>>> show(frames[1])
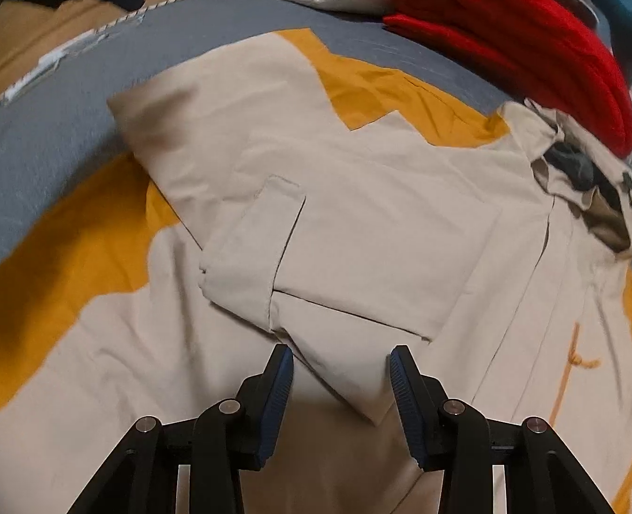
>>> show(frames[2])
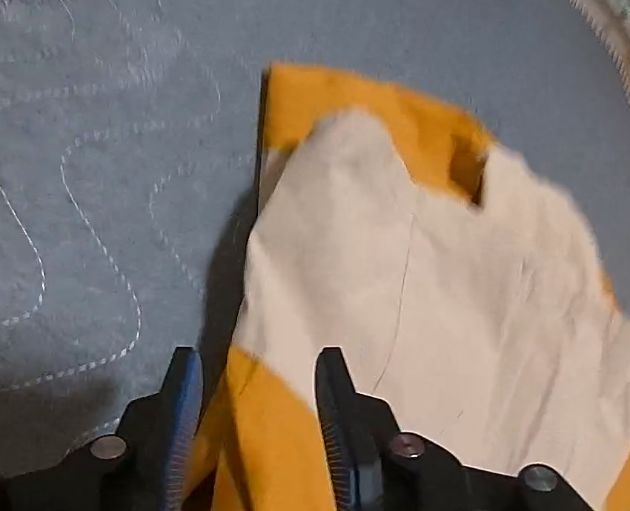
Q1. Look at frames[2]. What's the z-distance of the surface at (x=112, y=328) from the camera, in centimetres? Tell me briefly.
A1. The surface at (x=112, y=328) sits 21.2 cm from the camera.

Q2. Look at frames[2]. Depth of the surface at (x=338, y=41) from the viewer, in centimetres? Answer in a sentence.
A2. The distance between the lens and the surface at (x=338, y=41) is 36.9 cm.

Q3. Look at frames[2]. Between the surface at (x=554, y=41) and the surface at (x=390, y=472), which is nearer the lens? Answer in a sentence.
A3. Looking at the surface at (x=390, y=472) and the surface at (x=554, y=41), the camera sits closer to the surface at (x=390, y=472).

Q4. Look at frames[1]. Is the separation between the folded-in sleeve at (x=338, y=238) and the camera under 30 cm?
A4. yes

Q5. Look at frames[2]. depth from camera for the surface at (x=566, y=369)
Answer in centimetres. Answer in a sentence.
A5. The estimated depth of the surface at (x=566, y=369) from the camera is 43.7 cm.

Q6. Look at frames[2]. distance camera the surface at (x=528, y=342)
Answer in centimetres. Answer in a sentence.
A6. In camera coordinates, the surface at (x=528, y=342) has a depth of 40.3 cm.

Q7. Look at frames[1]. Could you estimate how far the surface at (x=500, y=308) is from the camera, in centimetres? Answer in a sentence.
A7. Measured from the camera, the surface at (x=500, y=308) is 15.6 cm away.

